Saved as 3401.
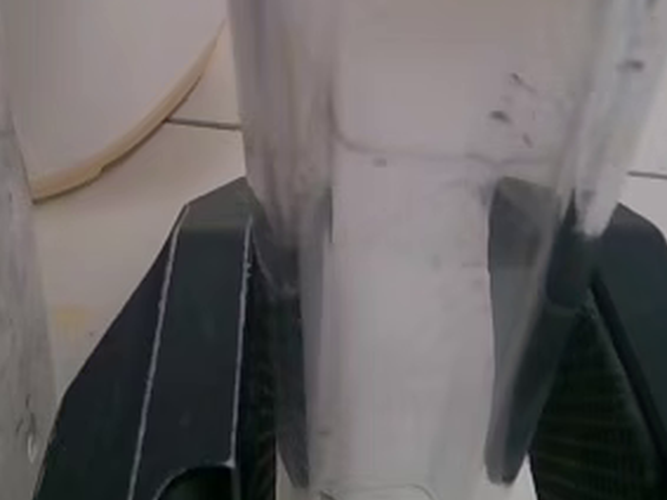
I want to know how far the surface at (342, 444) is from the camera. 8 centimeters
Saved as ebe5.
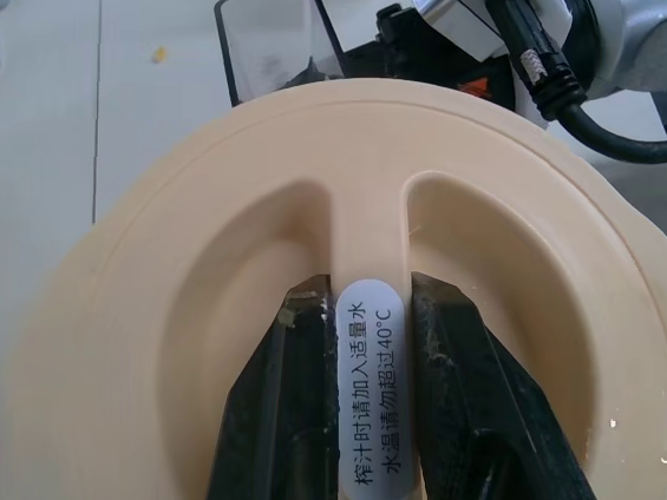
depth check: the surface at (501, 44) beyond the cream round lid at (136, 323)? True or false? true
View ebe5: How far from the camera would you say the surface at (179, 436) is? 9 centimeters
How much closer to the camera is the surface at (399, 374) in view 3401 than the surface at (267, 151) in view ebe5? 3 centimeters
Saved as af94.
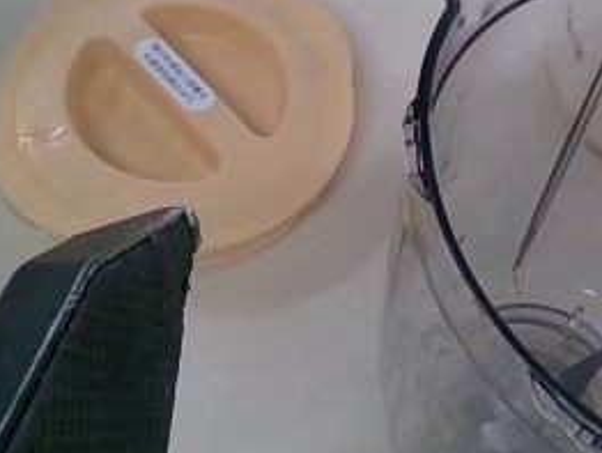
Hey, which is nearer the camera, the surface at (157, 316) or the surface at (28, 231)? the surface at (157, 316)
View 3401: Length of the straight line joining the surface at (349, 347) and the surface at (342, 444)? 1 centimeter
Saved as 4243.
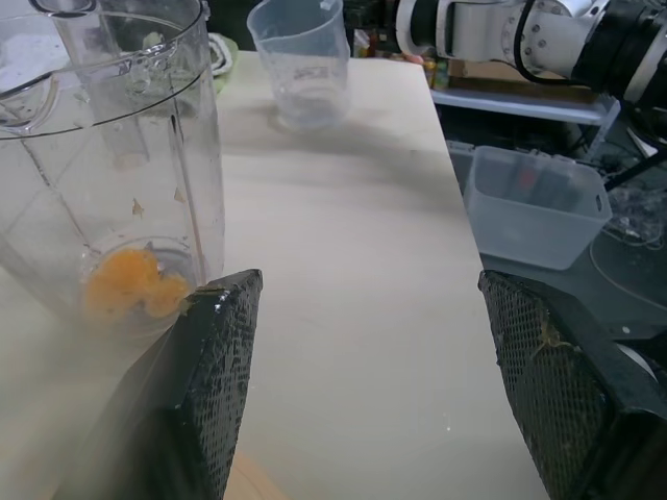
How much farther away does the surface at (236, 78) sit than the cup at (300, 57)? 17 centimeters
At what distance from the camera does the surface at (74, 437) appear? 22 centimeters
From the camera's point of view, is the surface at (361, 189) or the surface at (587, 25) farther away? the surface at (361, 189)
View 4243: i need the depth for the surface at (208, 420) 6 centimeters
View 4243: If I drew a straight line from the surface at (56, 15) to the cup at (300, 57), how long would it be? 22 centimeters
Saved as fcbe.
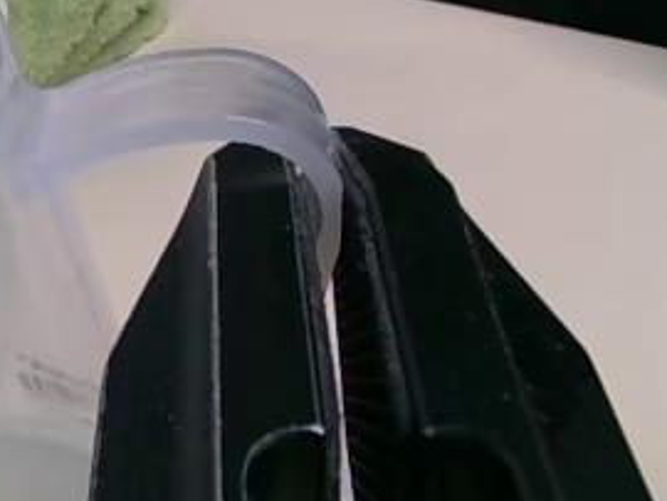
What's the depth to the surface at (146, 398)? 6 centimeters
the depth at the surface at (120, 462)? 6 centimeters
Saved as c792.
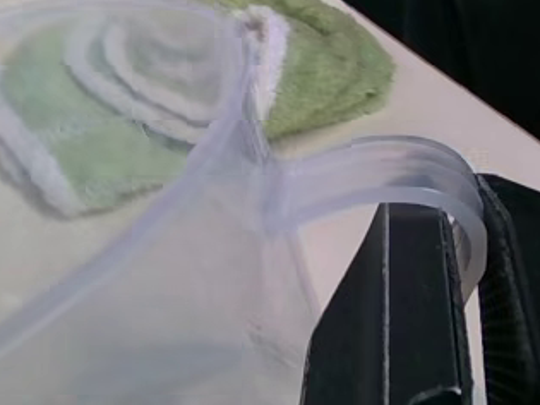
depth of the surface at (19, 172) 25 centimeters
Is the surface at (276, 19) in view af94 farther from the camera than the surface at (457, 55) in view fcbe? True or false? true
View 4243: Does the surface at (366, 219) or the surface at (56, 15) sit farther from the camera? the surface at (366, 219)
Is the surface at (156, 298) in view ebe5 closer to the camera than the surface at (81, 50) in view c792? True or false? true
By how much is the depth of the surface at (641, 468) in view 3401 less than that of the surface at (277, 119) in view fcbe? 2 centimeters
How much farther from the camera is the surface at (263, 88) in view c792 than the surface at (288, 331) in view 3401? 17 centimeters
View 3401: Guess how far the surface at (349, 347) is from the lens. 7 centimeters
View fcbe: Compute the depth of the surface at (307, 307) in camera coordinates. 7 centimeters
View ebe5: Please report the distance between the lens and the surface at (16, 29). 36 centimeters
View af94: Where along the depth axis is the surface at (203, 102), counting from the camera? 34 centimeters
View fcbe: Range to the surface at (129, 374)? 7 centimeters
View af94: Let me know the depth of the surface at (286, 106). 35 centimeters
